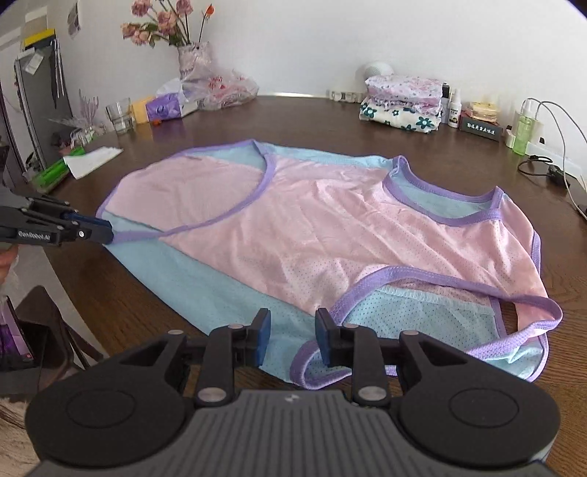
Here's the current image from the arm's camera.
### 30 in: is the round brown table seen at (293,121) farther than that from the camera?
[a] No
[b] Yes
[a] No

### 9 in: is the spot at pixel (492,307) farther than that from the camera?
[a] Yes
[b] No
[b] No

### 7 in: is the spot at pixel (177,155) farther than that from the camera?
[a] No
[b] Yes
[b] Yes

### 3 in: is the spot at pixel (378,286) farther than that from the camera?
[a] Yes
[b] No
[a] Yes

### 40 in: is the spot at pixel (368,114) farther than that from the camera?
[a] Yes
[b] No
[b] No

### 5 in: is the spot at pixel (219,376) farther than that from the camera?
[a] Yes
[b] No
[b] No

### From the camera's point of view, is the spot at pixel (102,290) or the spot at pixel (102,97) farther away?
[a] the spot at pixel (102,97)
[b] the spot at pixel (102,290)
[a] the spot at pixel (102,97)

